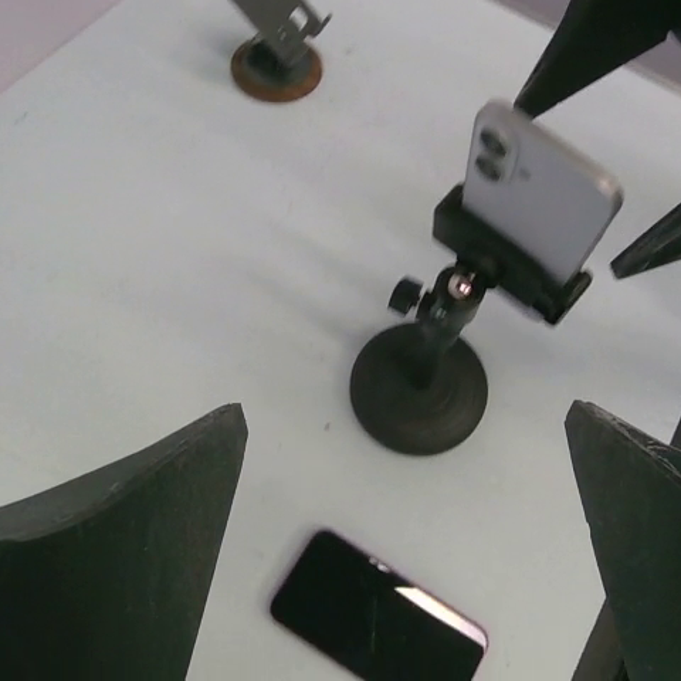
Prompt: If you read the photo like a line of Hebrew text, does the phone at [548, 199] come after or before the middle?
Response: Before.

Prompt: After exchanging the two side halves of this picture, would the right half contain the phone?
Response: No.

